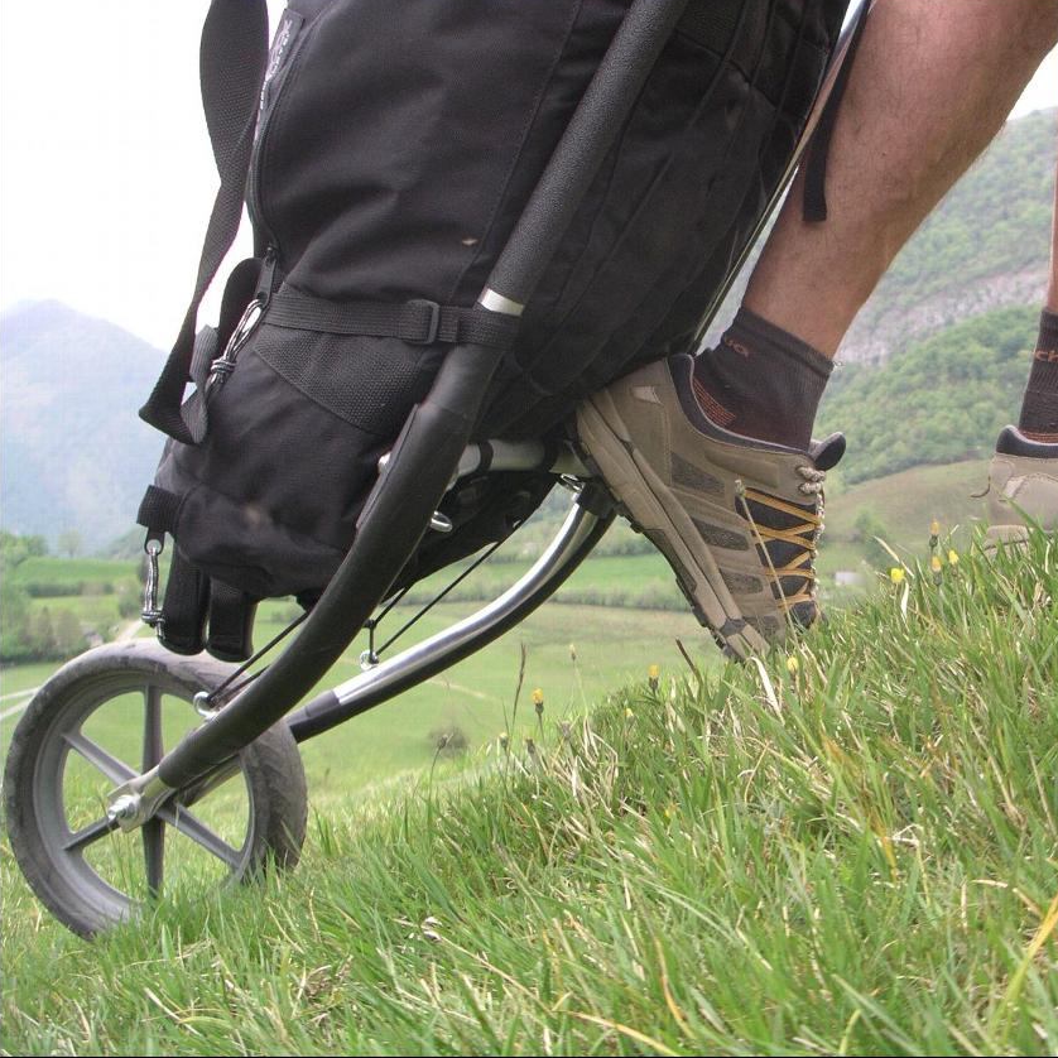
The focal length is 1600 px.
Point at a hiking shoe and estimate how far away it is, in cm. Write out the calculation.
Pixel: (713, 504)
Edge pixels: (616, 384), (808, 624)
Size in the image = √((808 − 616)² + (624 − 384)²) = 307 px
True size ≈ 25.0 cm
Depth = focal length × true size ÷ size in the image = 1600 × 25.0 ÷ 307 = 130.3 cm
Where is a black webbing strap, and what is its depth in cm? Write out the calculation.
Pixel: (376, 318)
Edge pixels: (268, 309), (484, 335)
Size in the image = √((484 − 268)² + (335 − 309)²) = 218 px
True size ≈ 15.1 cm
Depth = focal length × true size ÷ size in the image = 1600 × 15.1 ÷ 218 = 110.8 cm
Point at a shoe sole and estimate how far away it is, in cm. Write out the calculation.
Pixel: (663, 525)
Edge pixels: (586, 403), (748, 657)
Size in the image = √((748 − 586)² + (657 − 403)²) = 301 px
True size ≈ 24.6 cm
Depth = focal length × true size ÷ size in the image = 1600 × 24.6 ÷ 301 = 130.8 cm
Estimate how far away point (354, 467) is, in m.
1.14
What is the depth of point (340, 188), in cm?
107.6
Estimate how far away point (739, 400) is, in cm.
129.2
